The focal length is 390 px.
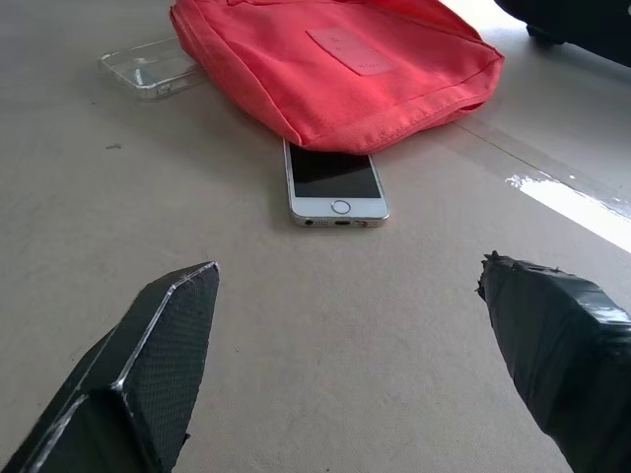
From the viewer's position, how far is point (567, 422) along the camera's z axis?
69mm

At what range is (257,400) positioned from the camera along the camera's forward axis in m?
0.144

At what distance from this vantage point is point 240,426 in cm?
13.8

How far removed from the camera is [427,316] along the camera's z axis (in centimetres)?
17.7

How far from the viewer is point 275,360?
0.156 metres

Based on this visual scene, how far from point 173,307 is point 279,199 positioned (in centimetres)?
15.2

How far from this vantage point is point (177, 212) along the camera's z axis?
0.205m

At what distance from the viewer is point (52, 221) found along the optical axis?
0.192 meters

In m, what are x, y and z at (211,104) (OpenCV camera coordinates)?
(-0.072, -0.096, 0.281)

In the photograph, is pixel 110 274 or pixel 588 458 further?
pixel 110 274

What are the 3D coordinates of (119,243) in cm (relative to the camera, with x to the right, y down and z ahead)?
(-9.2, 0.4, 18.7)

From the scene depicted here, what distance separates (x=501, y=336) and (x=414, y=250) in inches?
4.40

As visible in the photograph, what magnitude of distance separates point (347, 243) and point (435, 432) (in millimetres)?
95

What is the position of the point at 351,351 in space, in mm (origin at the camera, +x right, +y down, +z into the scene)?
(17, 48, 162)

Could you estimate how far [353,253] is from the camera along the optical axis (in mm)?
199

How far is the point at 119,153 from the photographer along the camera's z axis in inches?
9.17

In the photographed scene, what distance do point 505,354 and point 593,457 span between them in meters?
0.028

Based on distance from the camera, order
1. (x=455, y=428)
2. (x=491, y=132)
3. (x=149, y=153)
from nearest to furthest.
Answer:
(x=455, y=428) → (x=149, y=153) → (x=491, y=132)

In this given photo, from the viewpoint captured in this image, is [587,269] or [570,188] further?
[570,188]

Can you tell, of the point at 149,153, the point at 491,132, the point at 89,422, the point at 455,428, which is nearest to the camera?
the point at 89,422

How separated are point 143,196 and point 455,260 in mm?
169

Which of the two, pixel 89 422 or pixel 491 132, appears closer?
pixel 89 422

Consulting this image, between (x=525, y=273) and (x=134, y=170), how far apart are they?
0.209 meters
